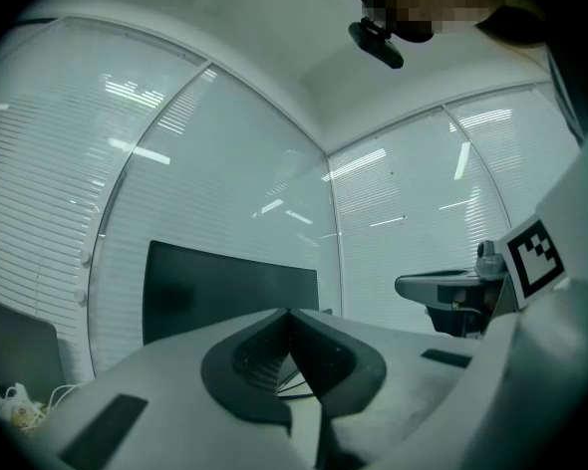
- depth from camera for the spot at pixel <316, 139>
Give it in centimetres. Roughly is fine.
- 129 cm
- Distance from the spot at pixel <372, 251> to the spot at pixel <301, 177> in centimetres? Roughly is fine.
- 70 cm
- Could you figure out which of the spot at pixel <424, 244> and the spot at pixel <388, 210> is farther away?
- the spot at pixel <388, 210>
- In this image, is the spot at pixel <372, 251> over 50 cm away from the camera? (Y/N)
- Y
